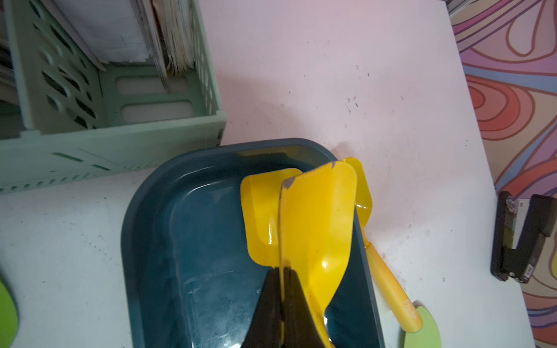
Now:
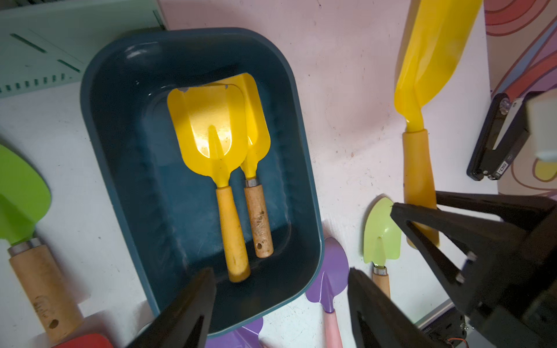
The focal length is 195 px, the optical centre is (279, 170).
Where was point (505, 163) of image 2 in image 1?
[530, 266]
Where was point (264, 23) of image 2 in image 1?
[301, 124]
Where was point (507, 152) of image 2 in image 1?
[529, 255]
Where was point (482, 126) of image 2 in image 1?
[495, 222]
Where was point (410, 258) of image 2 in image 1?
out of view
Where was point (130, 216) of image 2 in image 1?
out of view
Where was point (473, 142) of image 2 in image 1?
[490, 238]
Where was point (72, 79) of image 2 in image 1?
[95, 175]
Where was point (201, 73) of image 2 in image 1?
[238, 171]
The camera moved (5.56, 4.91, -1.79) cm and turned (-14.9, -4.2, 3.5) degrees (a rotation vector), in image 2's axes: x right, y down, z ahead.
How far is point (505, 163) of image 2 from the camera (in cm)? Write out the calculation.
Match in image 1: (530, 266)
Lens distortion: small, but non-square pixels can throw off triangulation
Depth ≈ 32.3 cm
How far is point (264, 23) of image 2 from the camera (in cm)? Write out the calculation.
Match in image 1: (301, 124)
Lens distortion: small, but non-square pixels can throw off triangulation
Depth ≈ 22.8 cm
